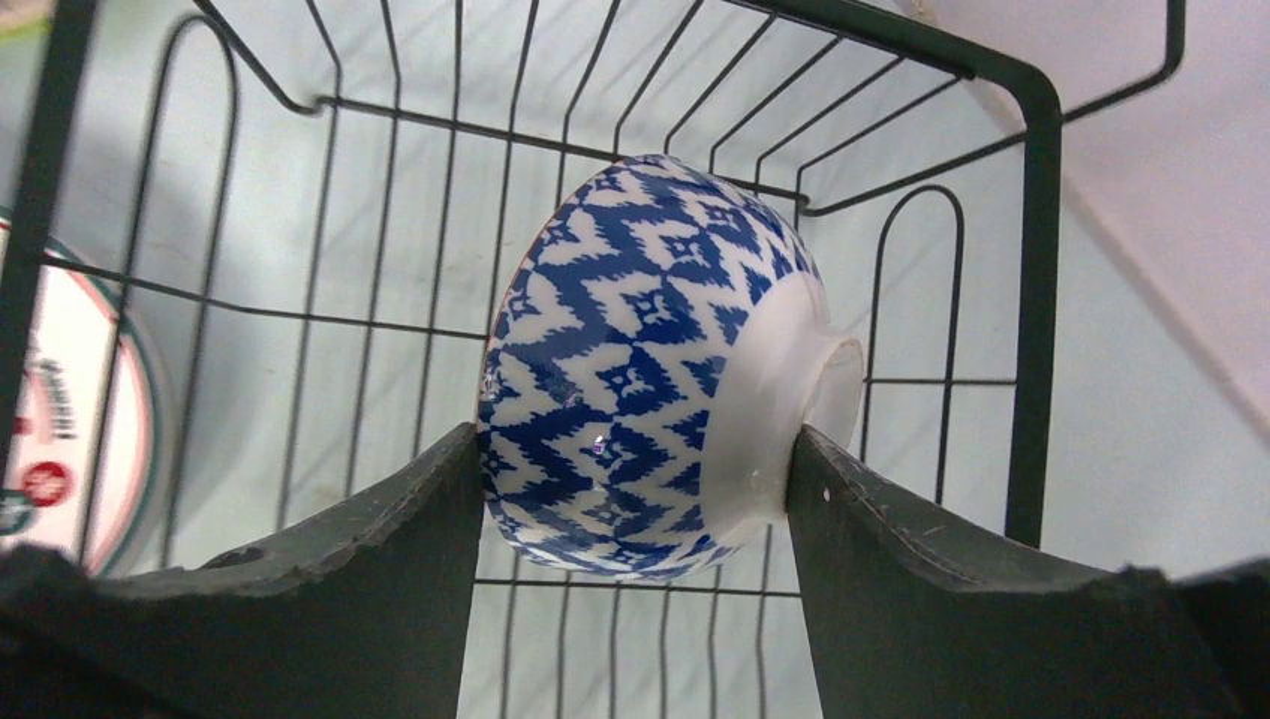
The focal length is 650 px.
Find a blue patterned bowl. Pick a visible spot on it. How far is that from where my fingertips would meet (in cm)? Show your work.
Where the fingertips would meet: at (637, 438), depth: about 14.9 cm
Blue patterned bowl: at (668, 358), depth: about 12.6 cm
Forward = object depth - fingertip depth = 12.6 - 14.9 = -2.3 cm
Right of the fingertips: about 0.6 cm
Down from the fingertips: about -1.8 cm
Total distance = sqrt(forward^2 + right^2 + down^2) = sqrt((-2.3)^2 + 0.6^2 + (-1.8)^2) = 3.0 cm
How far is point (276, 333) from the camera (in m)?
0.300
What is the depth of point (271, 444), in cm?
29.8
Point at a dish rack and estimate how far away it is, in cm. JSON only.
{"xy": [460, 113], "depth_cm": 31.9}
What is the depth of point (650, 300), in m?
0.128
